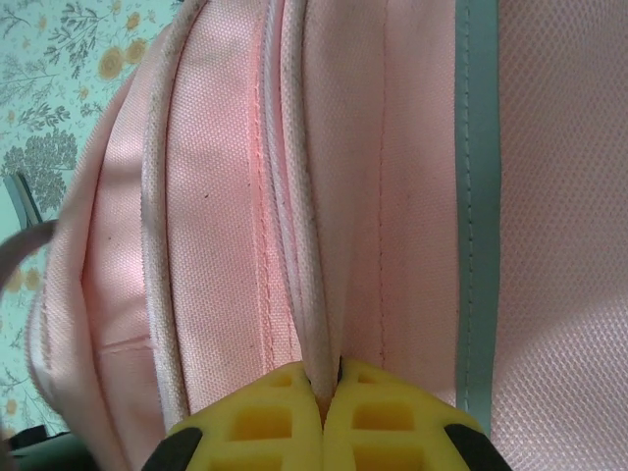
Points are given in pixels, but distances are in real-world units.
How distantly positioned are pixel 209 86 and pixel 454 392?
0.108 metres

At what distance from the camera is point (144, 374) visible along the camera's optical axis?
11.1 cm

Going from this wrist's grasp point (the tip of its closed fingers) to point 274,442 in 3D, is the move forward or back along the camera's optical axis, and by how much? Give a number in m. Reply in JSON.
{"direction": "back", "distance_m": 0.035}

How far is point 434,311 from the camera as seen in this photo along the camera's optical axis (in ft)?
0.350

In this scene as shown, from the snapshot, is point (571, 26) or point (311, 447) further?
point (571, 26)

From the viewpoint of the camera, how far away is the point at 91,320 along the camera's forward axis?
12.0 cm

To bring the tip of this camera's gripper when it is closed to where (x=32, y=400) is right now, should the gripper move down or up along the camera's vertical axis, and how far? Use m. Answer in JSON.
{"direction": "down", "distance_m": 0.168}

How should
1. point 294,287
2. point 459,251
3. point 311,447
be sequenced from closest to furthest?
point 311,447 → point 294,287 → point 459,251

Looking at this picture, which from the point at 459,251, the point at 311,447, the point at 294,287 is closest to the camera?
the point at 311,447

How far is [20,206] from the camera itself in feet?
1.586

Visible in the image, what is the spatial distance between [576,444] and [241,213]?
0.109 meters

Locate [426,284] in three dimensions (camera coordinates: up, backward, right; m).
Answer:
(-0.014, -0.106, 0.030)

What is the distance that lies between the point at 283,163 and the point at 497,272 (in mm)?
65

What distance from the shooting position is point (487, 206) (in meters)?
0.102

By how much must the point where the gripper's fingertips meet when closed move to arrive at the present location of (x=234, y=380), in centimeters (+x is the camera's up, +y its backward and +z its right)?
(-0.4, -1.0, -2.4)

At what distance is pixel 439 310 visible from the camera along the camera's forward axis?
0.349 feet

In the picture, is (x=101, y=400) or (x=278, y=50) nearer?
(x=278, y=50)

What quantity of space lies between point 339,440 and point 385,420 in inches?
0.62

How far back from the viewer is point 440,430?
60 millimetres

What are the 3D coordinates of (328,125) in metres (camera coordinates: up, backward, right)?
(0.025, -0.087, 0.003)

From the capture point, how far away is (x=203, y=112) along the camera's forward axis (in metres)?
0.103

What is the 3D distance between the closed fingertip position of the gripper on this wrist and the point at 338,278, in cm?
2.7

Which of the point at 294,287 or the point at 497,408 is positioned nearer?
the point at 294,287

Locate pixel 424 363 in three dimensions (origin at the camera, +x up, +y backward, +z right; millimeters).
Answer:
(-36, -108, 30)

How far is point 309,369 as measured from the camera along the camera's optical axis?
8.3 centimetres

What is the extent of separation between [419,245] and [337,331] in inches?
1.47
